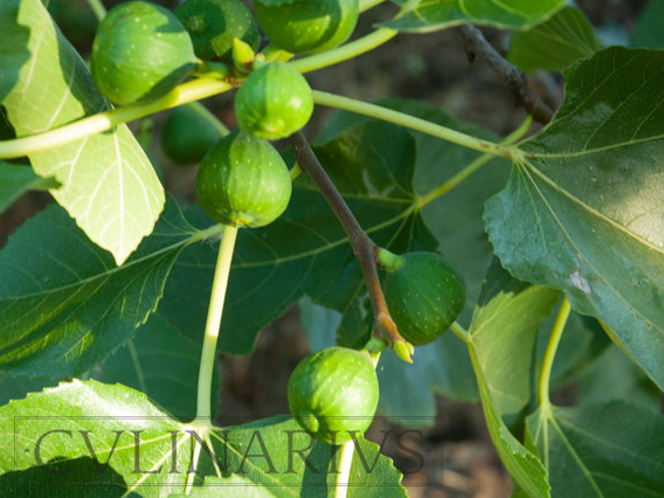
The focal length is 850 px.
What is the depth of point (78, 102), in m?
0.244
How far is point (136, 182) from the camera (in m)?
0.253
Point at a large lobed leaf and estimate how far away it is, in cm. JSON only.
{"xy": [88, 161], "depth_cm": 24.3}
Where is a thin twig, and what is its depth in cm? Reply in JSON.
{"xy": [354, 237], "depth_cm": 29.4}
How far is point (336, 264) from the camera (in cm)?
37.2
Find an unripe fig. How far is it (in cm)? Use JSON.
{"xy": [140, 54], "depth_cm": 22.8}
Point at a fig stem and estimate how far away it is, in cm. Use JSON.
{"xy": [97, 123], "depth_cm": 23.7}
